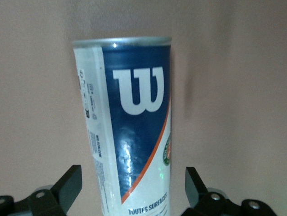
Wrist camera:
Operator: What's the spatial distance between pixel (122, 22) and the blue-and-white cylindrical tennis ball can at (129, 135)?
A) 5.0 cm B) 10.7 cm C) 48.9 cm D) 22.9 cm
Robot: B)
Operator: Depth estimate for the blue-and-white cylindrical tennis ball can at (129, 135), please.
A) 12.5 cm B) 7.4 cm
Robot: A)
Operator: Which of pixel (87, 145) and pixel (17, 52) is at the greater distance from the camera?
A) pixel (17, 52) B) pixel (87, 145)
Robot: B)
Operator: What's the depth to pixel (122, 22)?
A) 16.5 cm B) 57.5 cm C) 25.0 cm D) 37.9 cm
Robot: A)
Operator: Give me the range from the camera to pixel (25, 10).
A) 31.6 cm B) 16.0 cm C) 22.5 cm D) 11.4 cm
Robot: B)
